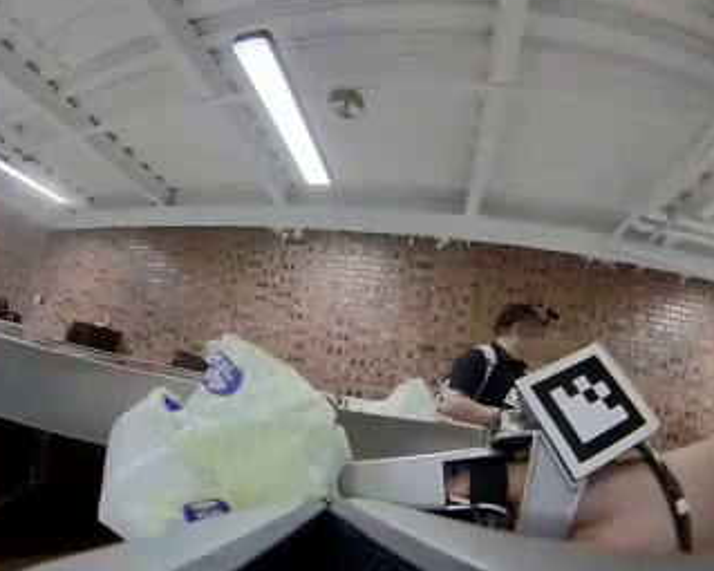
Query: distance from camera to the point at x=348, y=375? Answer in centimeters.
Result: The depth is 248.4 cm.
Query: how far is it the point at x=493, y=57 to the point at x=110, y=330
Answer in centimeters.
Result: approx 348.1 cm
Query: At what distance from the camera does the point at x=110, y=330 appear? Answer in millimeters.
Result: Looks like 2600 mm.
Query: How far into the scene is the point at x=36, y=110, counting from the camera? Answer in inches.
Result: The point at x=36, y=110 sits about 77.1 in away.
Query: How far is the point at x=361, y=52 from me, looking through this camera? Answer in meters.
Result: It's about 1.752 m away.
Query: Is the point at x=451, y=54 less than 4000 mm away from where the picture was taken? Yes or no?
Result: yes
